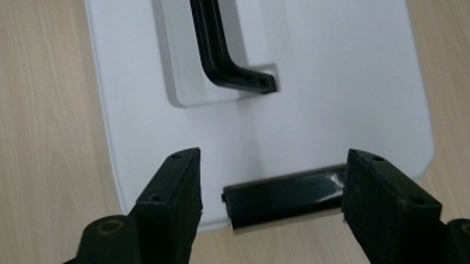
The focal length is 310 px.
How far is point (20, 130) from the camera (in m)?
0.290
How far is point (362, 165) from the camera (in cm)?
9.2
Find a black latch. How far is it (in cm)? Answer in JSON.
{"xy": [285, 196], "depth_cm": 16.1}
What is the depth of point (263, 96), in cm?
16.5
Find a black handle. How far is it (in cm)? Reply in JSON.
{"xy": [216, 37], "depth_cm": 13.2}
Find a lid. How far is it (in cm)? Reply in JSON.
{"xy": [339, 71], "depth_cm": 16.9}
